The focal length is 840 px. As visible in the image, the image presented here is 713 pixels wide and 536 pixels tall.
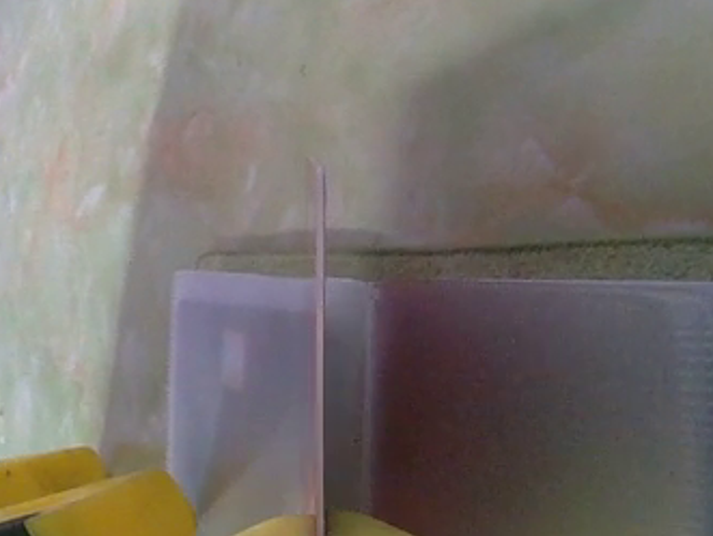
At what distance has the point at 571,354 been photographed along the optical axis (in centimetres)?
10.7

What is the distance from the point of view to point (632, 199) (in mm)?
105

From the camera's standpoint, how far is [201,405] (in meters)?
0.19

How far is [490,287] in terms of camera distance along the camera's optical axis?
0.12 meters

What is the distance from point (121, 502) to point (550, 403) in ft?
0.28

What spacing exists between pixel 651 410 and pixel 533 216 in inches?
1.26

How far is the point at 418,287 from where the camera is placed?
5.21 inches

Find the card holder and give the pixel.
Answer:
(558, 468)

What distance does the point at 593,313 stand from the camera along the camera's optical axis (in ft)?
0.34

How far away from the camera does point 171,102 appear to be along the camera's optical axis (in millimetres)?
222

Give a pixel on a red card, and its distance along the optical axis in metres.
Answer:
(317, 347), 0.146 metres

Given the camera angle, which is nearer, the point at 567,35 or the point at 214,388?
the point at 567,35

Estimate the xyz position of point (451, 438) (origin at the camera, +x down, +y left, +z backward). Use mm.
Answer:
(25, -14, -125)

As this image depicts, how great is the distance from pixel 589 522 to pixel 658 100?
0.169 ft

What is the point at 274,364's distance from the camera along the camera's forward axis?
0.16m

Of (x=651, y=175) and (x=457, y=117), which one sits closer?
(x=651, y=175)

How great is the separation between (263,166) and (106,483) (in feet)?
0.23

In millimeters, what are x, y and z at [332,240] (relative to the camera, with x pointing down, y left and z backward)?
(-5, 5, -157)

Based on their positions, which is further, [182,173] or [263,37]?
[182,173]
